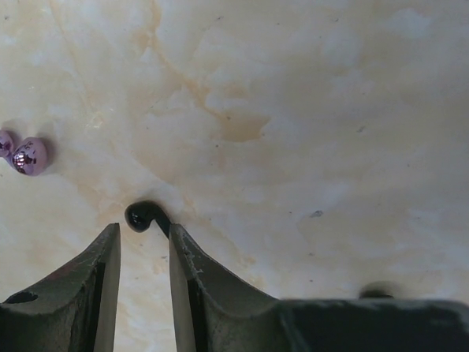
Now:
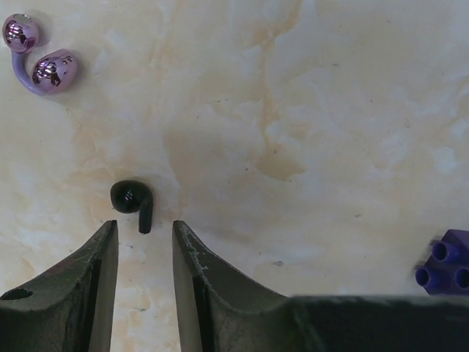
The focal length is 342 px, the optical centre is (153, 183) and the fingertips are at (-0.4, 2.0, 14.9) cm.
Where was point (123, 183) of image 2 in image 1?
[129, 209]
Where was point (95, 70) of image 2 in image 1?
[59, 138]
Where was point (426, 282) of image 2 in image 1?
out of view
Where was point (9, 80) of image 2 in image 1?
[18, 176]
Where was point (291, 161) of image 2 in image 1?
[249, 118]
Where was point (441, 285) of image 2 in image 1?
out of view
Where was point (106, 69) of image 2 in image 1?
[64, 133]
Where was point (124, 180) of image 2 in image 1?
[130, 205]
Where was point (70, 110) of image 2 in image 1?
[63, 173]
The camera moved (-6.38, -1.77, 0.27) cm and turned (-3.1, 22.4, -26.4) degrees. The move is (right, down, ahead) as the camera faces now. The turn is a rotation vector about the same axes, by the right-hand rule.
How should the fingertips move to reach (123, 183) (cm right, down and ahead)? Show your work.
Match in image 1: (129, 209)
Lens distortion: small
With the camera's turn undone = (129, 209) rotated by (3.1, -22.4, 26.4) degrees = (-18, 145)
Disparity in x = -18 - 123 = -141 px
Pixels from centre = -18 - 153 = -171 px
Depth = (focal length * move right - pixels from centre * move ahead) / disparity = (342 * (-6.38) - (-171) * 0.27) / (-141) = (-2181.96 - (-46.17)) / (-141) = -2135.79 / (-141) = 15.1 cm
Right of the camera = (x - centre x) * depth / focal length = (123 - 153) * 15.1 / 342 = -1.3 cm
Down from the camera = (y - centre y) * depth / focal length = (183 - 183) * 15.1 / 342 = 0.0 cm
From the fingertips = (right, down, depth) - fingertips = (-1.3, 0.0, 15.1) - (-0.4, 2.0, 14.9) = (-0.9, -2.0, 0.2) cm
Would closing now pinch that exact spot? no
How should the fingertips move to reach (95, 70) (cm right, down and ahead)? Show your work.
Match in image 1: (59, 138)
Lens distortion: small
With the camera's turn undone = (59, 138) rotated by (3.1, -22.4, 26.4) degrees = (-64, 29)
Disparity in x = -64 - 95 = -159 px
Pixels from centre = -64 - 153 = -217 px
Depth = (focal length * move right - pixels from centre * move ahead) / disparity = (342 * (-6.38) - (-217) * 0.27) / (-159) = (-2181.96 - (-58.59)) / (-159) = -2123.37 / (-159) = 13.4 cm
Right of the camera = (x - centre x) * depth / focal length = (95 - 153) * 13.4 / 342 = -2.3 cm
Down from the camera = (y - centre y) * depth / focal length = (70 - 183) * 13.4 / 342 = -4.4 cm
From the fingertips = (right, down, depth) - fingertips = (-2.3, -4.4, 13.4) - (-0.4, 2.0, 14.9) = (-1.9, -6.4, -1.5) cm
Would closing now pinch that exact spot? no
